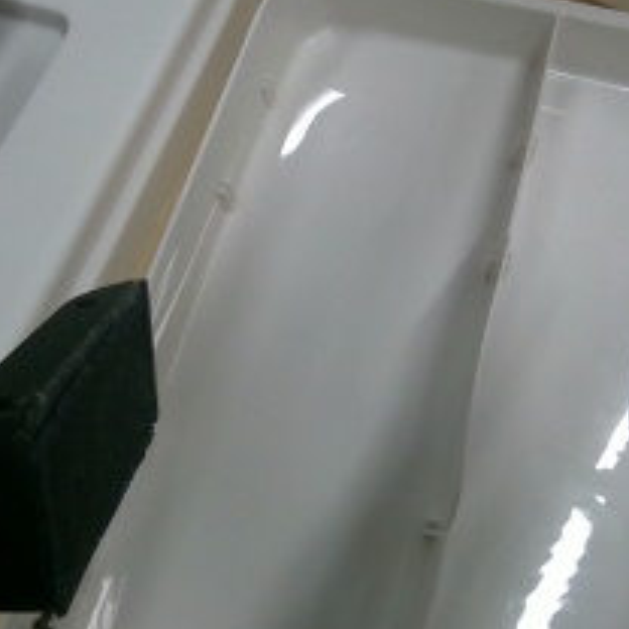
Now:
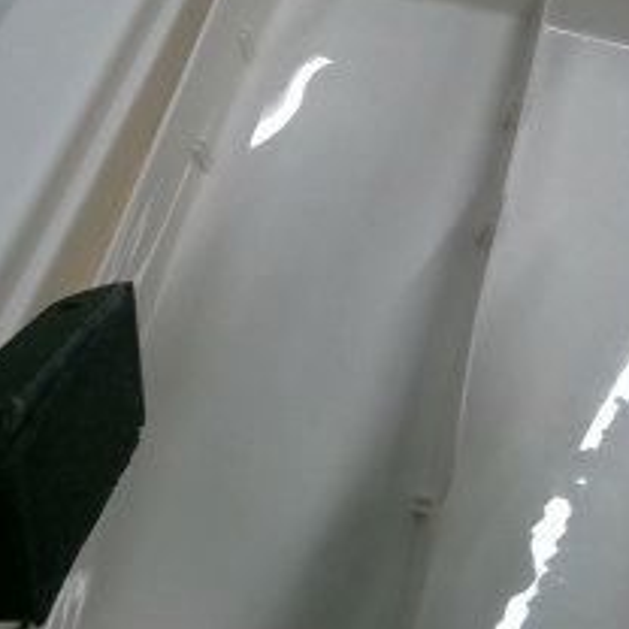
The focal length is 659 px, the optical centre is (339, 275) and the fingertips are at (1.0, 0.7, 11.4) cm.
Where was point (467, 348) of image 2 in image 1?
[475, 378]
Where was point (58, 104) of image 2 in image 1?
[96, 152]
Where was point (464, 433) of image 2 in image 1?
[471, 458]
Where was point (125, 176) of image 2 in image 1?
[155, 217]
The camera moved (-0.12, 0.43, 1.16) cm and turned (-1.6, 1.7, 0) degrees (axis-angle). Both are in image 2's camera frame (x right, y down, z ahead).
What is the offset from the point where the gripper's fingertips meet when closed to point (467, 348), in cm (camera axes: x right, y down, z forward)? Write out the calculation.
Match in image 1: (475, 378)
Lens distortion: small
With the camera's turn undone = (475, 378) rotated by (1.6, -1.7, 0) degrees = (454, 359)
Disparity in x = 454 − 467 = -13 px
Pixels from centre = 454 − 339 = 115 px
Depth = (focal length × move right − pixels from centre × move ahead) / disparity = (659 × (-0.12) − 115 × 1.16) / (-13) = (-79.08 − 133.4) / (-13) = -212.48 / (-13) = 16.3 cm
Right of the camera = (x − centre x) × depth / focal length = (467 − 339) × 16.3 / 659 = 3.2 cm
Down from the camera = (y − centre y) × depth / focal length = (348 − 275) × 16.3 / 659 = 1.8 cm
From the fingertips = (right, down, depth) − fingertips = (3.2, 1.8, 16.3) − (1.0, 0.7, 11.4) = (2.2, 1.1, 4.9) cm
Between the fingers? no
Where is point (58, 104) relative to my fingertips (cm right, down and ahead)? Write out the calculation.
Match in image 1: (96, 152)
Lens distortion: small
With the camera's turn undone = (96, 152) rotated by (1.6, -1.7, 0) degrees = (72, 131)
Disparity in y = 131 − 104 = 27 px
Pixels from centre = 131 − 275 = -144 px
Depth = (focal length × move down − pixels from centre × move ahead) / disparity = (659 × 0.43 − (-144) × 1.16) / 27 = (283.37 − (-167.04)) / 27 = 450.41 / 27 = 16.7 cm
Right of the camera = (x − centre x) × depth / focal length = (58 − 339) × 16.7 / 659 = -7.1 cm
Down from the camera = (y − centre y) × depth / focal length = (104 − 275) × 16.7 / 659 = -4.3 cm
From the fingertips = (right, down, depth) − fingertips = (-7.1, -4.3, 16.7) − (1.0, 0.7, 11.4) = (-8.1, -5.0, 5.3) cm
Between the fingers? no
